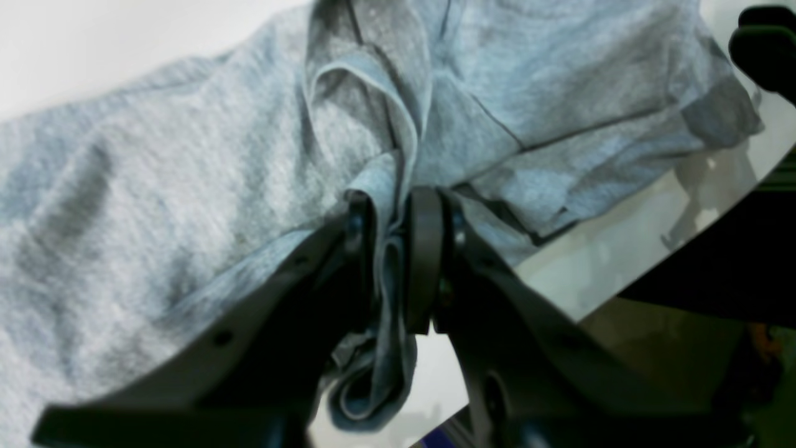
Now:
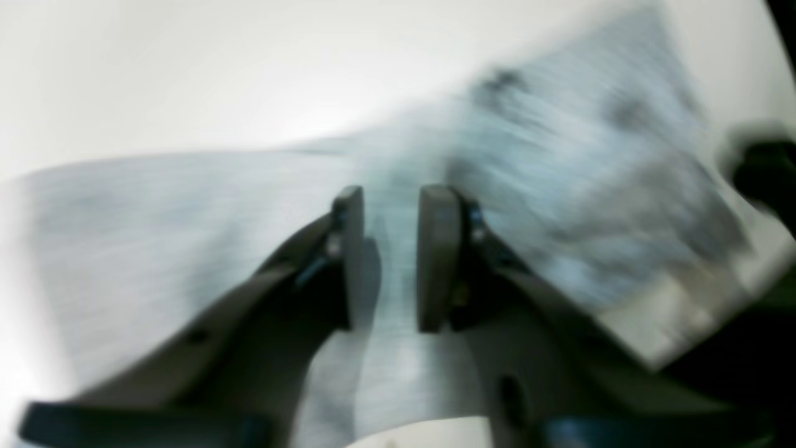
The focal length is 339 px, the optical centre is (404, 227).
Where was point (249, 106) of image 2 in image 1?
[69, 37]
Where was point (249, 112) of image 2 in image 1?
[70, 46]
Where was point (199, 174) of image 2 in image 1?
[26, 143]
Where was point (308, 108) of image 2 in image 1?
[154, 27]
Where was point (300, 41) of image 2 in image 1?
out of view
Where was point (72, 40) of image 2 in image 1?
out of view
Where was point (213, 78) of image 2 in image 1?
[8, 6]
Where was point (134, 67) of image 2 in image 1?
out of view
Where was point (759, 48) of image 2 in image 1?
out of view
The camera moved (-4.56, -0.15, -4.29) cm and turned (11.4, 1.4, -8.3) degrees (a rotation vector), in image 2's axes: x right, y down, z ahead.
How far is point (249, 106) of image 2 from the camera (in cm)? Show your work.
Same point in image 1: (69, 37)
Lens distortion: too large to triangulate
Depth ≈ 19.5 cm
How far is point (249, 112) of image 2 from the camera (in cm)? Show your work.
Same point in image 1: (70, 46)
Lens distortion: too large to triangulate
Depth ≈ 19.5 cm
